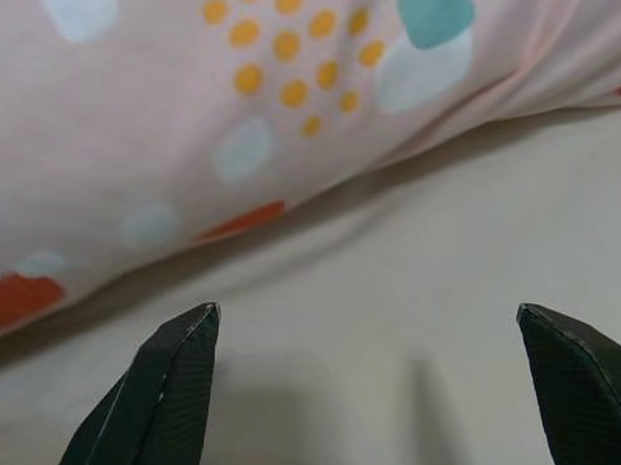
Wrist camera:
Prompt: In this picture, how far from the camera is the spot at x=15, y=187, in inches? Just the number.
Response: 4.6

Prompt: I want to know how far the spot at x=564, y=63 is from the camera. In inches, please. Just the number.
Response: 6.9

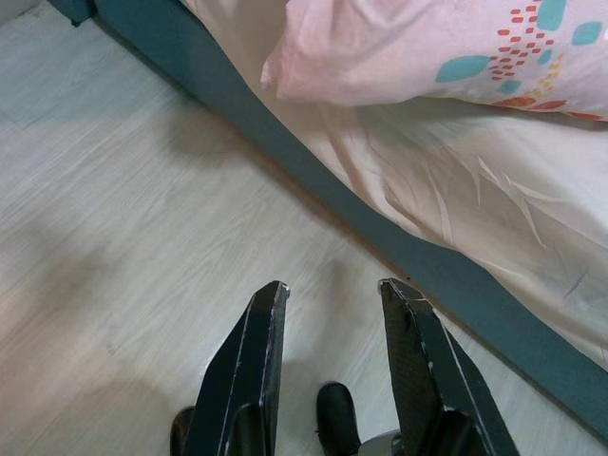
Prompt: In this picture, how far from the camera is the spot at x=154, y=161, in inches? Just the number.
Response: 28.9

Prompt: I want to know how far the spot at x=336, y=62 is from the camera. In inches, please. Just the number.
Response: 11.8

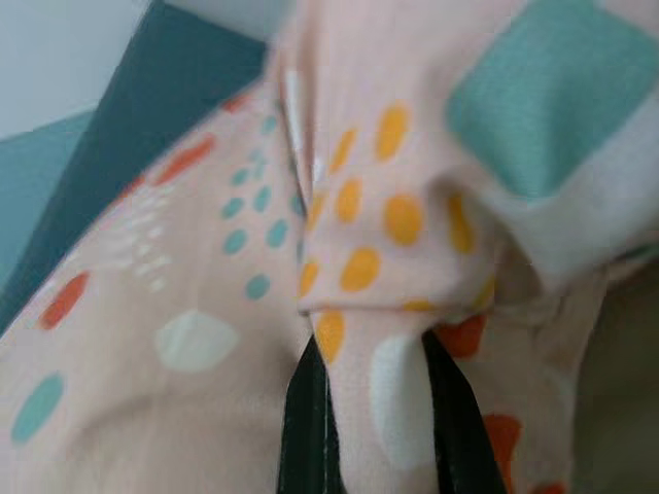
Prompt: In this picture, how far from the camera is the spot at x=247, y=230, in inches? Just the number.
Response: 5.0

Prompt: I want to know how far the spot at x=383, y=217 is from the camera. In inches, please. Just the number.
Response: 2.7

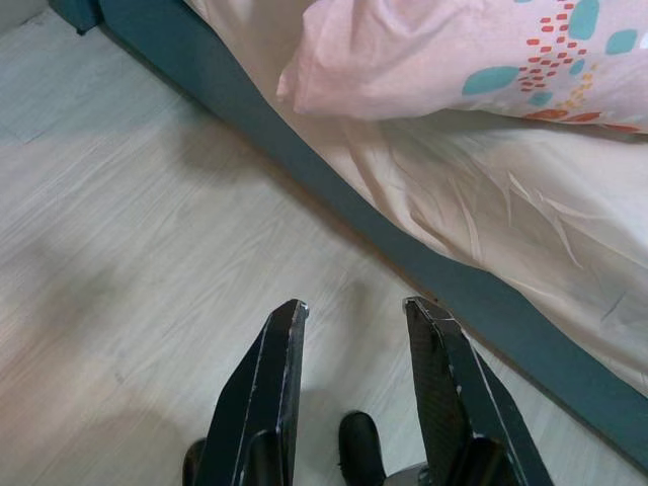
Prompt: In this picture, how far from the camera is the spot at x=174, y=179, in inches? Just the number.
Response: 29.1

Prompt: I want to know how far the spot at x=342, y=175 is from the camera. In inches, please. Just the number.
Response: 22.7

